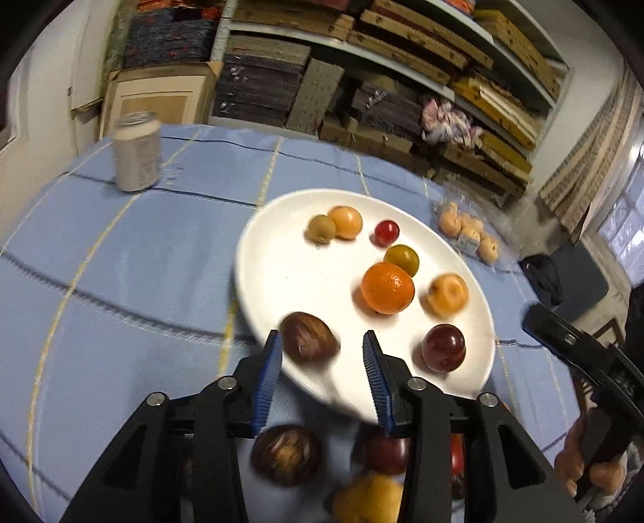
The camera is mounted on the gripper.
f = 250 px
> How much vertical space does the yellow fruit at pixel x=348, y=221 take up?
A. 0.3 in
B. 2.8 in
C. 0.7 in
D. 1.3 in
D. 1.3 in
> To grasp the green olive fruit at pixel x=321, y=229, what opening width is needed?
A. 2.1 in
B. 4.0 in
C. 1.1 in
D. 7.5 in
C. 1.1 in
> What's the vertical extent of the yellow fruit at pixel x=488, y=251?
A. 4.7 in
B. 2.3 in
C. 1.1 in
C. 1.1 in
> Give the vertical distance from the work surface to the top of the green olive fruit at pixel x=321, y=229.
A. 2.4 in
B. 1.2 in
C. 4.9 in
B. 1.2 in
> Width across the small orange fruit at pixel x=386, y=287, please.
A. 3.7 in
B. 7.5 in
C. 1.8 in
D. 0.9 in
C. 1.8 in
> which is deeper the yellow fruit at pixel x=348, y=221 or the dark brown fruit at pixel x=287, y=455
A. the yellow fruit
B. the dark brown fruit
A. the yellow fruit
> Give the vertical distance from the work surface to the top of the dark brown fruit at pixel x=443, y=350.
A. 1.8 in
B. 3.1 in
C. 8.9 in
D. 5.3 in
A. 1.8 in
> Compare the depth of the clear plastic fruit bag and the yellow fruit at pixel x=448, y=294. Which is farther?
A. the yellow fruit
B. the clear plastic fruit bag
B. the clear plastic fruit bag
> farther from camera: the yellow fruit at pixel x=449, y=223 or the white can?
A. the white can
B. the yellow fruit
B. the yellow fruit
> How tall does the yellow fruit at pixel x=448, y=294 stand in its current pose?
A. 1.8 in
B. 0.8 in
A. 1.8 in
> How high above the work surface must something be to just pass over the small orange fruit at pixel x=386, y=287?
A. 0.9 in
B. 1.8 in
B. 1.8 in
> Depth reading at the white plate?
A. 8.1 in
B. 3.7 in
A. 8.1 in
